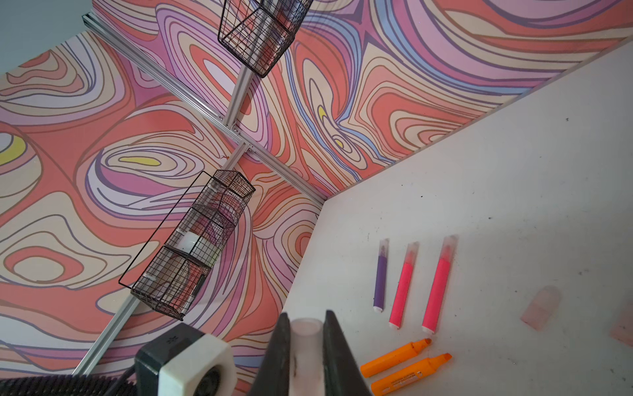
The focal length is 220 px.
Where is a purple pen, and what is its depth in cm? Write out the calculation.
Pixel: (380, 274)
Endpoints: (378, 310), (384, 239)
Size in pixels = sqrt((384 - 378)^2 + (310 - 239)^2) = 71 px
Physical size ≈ 13.4 cm
Distance from the camera = focal length * physical size / size in pixels = 220 * 13.4 / 71 = 41.5 cm
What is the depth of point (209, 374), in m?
0.118
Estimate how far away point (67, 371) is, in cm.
48.8
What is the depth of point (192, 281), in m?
0.621
